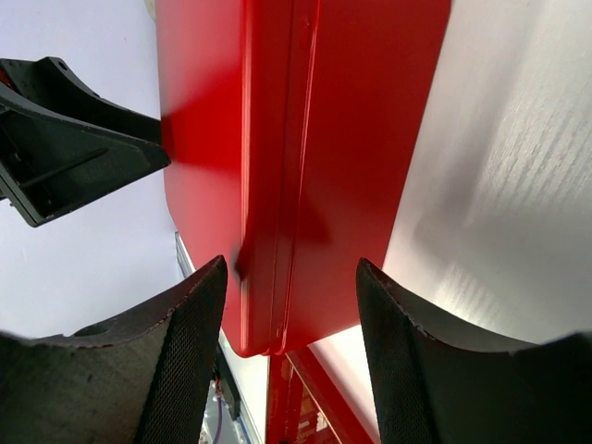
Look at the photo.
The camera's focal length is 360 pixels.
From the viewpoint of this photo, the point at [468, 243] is 12.8 centimeters away.
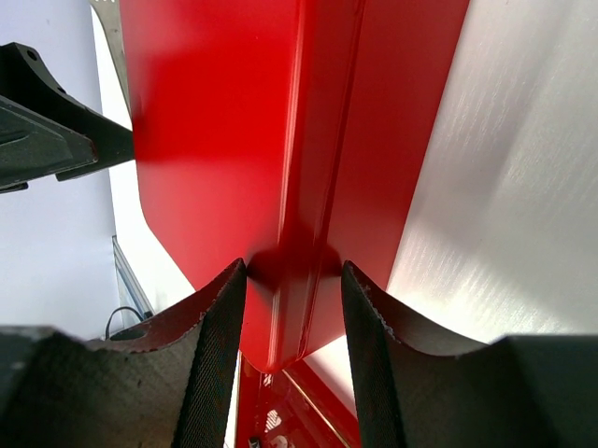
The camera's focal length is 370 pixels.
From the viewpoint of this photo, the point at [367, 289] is 10.8 centimeters away.
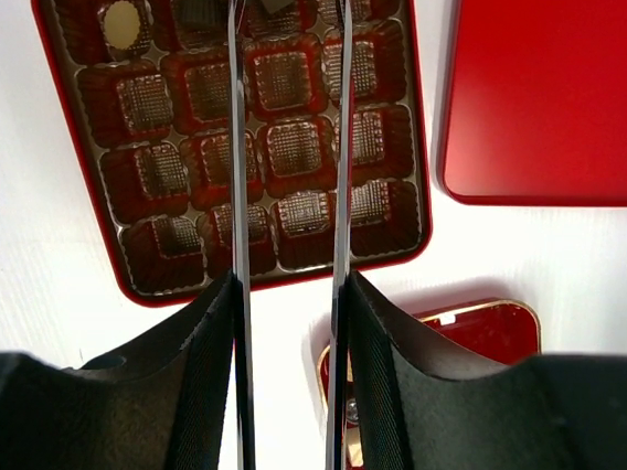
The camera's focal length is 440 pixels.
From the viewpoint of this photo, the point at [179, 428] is 6.7 centimeters away.
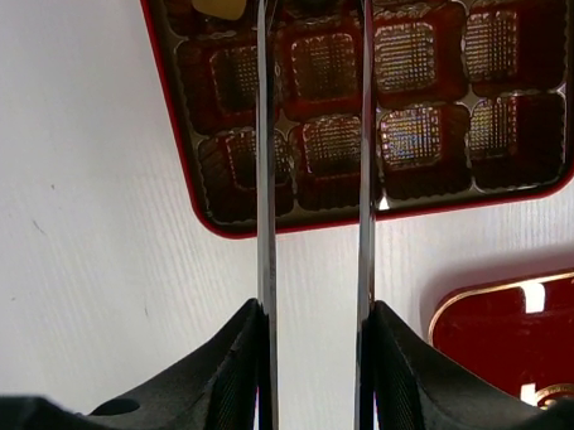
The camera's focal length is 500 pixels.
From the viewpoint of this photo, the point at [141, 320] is 32.6 centimeters away.
